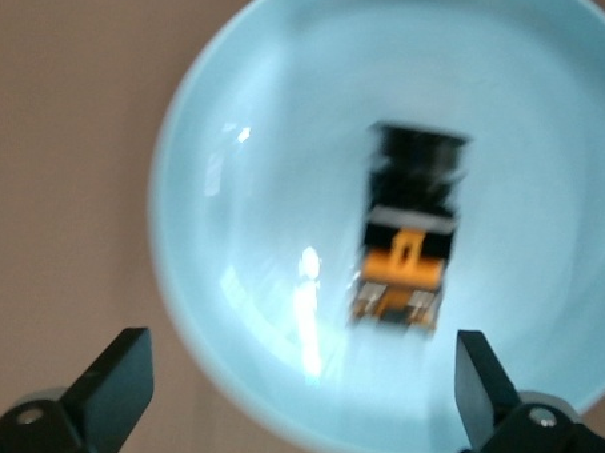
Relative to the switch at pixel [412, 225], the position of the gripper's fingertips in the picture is lower.
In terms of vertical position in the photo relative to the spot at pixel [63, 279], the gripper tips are further down.
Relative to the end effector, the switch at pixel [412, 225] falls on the right.
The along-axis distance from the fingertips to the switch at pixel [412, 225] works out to 7 millimeters.
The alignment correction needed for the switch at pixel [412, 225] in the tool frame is 35 millimeters right and 42 millimeters up.
